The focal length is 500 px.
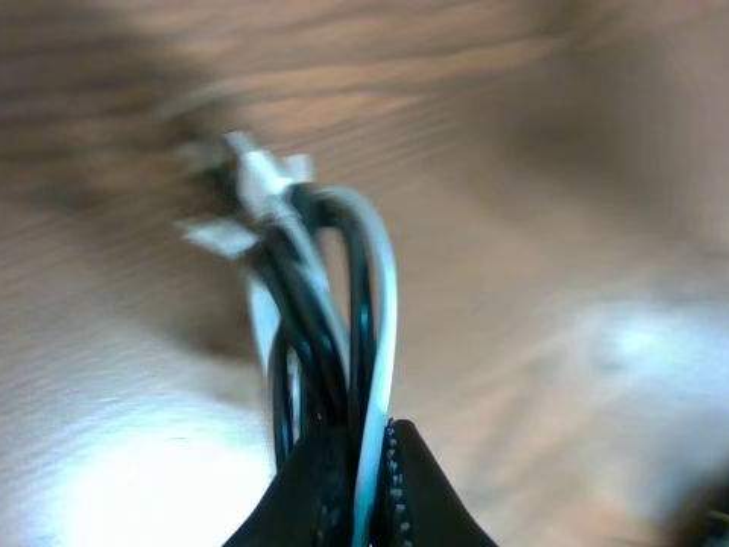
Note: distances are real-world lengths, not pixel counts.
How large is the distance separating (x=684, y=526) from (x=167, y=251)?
0.453 meters

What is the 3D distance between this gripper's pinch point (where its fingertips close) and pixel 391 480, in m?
0.022

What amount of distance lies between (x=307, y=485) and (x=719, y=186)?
20.45 inches

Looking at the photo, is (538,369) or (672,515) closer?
(538,369)

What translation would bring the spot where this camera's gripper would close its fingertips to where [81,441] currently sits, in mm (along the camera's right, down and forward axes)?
(-112, 33, 100)

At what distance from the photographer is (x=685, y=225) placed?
0.421 metres

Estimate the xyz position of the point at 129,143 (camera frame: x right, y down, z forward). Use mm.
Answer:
(-99, -55, 207)

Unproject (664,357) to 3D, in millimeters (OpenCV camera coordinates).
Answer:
(243, 68, 398)

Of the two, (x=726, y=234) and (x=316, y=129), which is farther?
(x=726, y=234)

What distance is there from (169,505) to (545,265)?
26.2 cm

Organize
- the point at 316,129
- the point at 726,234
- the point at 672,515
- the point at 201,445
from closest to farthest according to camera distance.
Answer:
the point at 201,445 → the point at 316,129 → the point at 672,515 → the point at 726,234

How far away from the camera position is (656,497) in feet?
1.264

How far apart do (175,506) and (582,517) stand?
0.276 metres

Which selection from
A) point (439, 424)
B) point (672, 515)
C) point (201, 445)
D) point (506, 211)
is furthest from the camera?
point (672, 515)

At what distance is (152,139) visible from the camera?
0.212 m

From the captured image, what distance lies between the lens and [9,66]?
0.187 meters

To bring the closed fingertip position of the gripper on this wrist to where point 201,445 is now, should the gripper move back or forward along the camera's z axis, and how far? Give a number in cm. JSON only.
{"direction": "forward", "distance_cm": 12.4}

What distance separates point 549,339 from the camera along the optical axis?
33.2cm

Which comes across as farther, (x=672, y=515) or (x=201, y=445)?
(x=672, y=515)

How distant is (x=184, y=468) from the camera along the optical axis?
0.705 feet

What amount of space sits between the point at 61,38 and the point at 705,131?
1.626ft

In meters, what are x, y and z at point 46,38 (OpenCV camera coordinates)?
(-0.126, -0.093, 0.193)

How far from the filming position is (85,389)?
0.645ft

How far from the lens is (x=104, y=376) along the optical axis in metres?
0.200

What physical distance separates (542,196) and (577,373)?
12.5 centimetres

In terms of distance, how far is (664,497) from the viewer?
1.283 feet

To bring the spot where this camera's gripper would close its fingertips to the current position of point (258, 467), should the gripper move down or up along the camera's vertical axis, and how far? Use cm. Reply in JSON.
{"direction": "down", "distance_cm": 5.7}
